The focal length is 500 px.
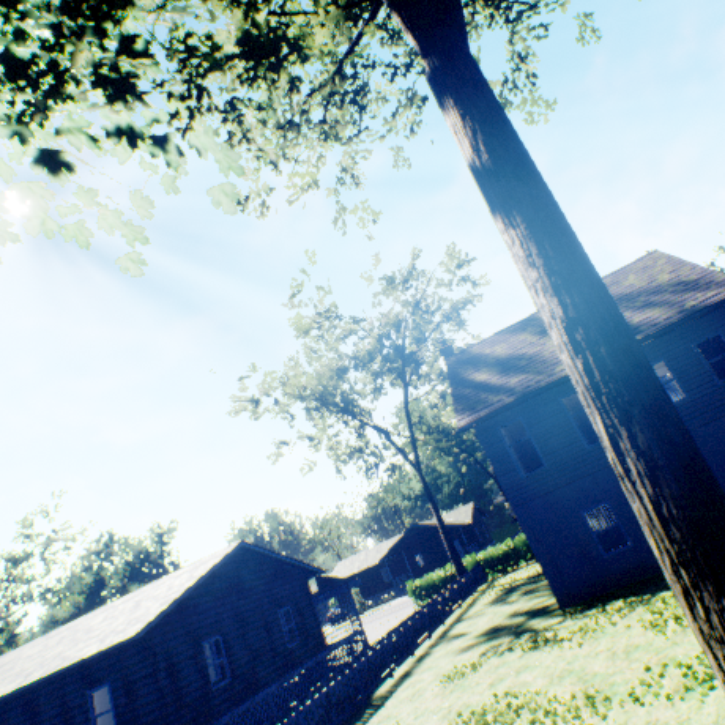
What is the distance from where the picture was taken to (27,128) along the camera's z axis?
7426mm

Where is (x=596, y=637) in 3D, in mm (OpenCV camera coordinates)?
(5808, 6766, 12521)

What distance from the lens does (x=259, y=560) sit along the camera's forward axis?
938 inches

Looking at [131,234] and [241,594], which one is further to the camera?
[241,594]

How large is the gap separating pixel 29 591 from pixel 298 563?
4422 cm

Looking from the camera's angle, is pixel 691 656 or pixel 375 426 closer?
pixel 691 656

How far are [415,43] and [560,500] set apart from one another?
54.8 ft

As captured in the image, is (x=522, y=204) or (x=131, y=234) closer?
(x=522, y=204)

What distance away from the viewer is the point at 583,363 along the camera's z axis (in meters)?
3.27

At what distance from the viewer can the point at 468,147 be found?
13.2ft

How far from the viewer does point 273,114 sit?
10583mm

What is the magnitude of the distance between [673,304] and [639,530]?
26.8ft

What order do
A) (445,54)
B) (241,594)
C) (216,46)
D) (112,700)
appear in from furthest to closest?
1. (241,594)
2. (112,700)
3. (216,46)
4. (445,54)

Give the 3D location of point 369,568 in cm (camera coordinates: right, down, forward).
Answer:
(107, 2654, 6662)

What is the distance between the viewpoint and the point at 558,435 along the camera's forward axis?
18.2m

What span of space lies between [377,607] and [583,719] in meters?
54.8

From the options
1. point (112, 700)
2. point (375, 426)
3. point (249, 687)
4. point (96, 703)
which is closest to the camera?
point (112, 700)

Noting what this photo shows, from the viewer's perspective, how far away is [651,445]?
296 centimetres

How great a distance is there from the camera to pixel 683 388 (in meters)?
16.9

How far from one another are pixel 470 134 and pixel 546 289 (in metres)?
1.50

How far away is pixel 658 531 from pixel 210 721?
64.2 feet

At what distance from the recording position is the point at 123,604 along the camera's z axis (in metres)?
22.2

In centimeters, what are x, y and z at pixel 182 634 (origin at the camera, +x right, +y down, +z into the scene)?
(-625, 943, 1824)
